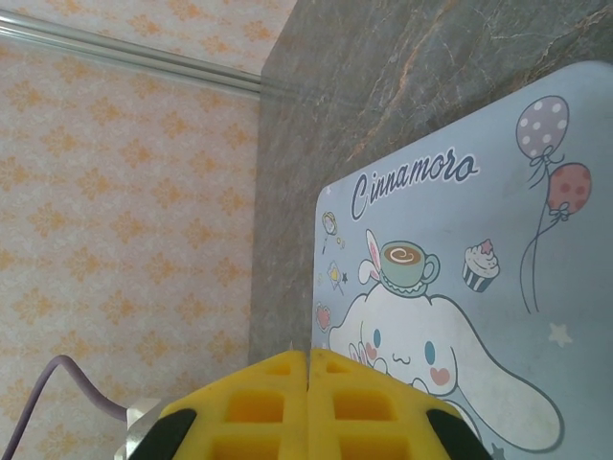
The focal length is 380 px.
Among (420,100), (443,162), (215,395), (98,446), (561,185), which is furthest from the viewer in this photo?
(98,446)

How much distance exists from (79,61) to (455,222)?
2.618 feet

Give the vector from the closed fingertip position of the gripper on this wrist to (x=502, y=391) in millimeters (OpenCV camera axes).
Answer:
(55, 12, 13)

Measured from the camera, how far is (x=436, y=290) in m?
0.135

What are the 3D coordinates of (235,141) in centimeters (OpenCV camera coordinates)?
(-15.8, -18.0, 78.6)

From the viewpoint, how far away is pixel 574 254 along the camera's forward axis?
91 millimetres

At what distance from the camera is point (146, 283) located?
0.673 meters

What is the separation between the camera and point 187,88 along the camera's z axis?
0.763 meters

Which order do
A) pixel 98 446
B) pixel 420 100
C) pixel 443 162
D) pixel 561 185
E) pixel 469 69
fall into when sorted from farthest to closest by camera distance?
pixel 98 446 → pixel 420 100 → pixel 469 69 → pixel 443 162 → pixel 561 185

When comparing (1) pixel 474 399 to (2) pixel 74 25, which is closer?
(1) pixel 474 399

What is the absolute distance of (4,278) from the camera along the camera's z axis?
0.592 metres

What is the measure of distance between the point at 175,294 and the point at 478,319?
2.147 ft

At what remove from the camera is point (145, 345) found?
25.78 inches

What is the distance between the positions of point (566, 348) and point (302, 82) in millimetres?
489

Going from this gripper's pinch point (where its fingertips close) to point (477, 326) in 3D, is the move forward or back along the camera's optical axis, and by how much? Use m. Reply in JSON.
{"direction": "forward", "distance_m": 0.023}

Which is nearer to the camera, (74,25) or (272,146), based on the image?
(272,146)

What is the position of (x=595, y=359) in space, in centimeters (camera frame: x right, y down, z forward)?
(6.5, 3.1, 8.5)

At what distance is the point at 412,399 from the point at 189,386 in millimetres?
699

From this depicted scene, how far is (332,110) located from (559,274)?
0.350 m

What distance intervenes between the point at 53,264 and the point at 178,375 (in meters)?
0.284

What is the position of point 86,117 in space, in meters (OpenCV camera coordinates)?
(-0.410, -0.200, 0.679)

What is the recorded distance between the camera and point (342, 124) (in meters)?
0.389

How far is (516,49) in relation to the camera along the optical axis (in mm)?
200

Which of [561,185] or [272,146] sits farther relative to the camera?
[272,146]

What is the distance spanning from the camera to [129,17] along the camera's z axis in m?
0.643

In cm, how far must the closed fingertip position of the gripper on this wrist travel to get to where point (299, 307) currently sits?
36.3

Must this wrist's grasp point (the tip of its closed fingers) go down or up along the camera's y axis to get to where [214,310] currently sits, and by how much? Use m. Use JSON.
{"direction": "down", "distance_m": 0.125}
